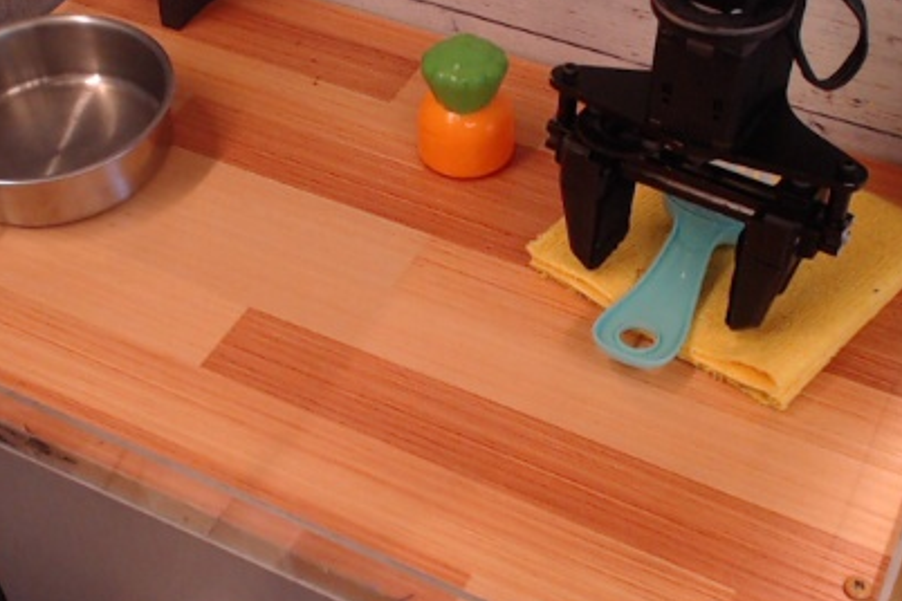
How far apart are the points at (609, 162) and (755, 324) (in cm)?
6.9
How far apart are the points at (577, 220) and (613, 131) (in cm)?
3.2
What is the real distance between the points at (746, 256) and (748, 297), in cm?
1.6
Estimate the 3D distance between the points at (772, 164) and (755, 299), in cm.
4.8
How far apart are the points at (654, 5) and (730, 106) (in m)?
0.037
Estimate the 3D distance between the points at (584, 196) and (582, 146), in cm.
1.8
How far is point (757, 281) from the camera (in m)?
0.421
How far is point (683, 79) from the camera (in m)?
0.397
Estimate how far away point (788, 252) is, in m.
0.408
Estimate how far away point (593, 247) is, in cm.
45.5
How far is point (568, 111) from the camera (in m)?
0.441
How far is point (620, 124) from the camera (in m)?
0.442
